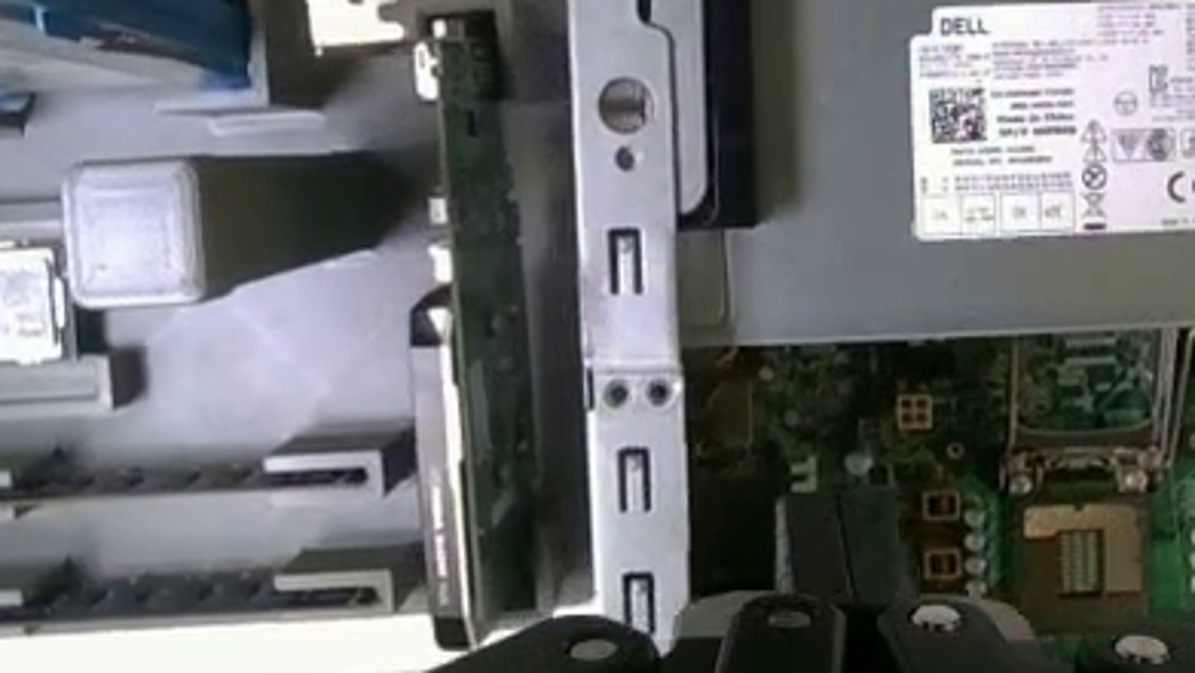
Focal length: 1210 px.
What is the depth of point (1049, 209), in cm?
22.3
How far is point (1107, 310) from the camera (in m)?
0.224
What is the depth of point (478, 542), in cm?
30.4
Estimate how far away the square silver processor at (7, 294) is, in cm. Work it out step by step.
Real size ~ 3.5 cm
Opposite edges: (7, 246), (7, 362)
Size in the image = 362 - 246 = 116 px
Depth = focal length * real size / size in the image = 1210 * 3.5 / 116 = 36.5 cm
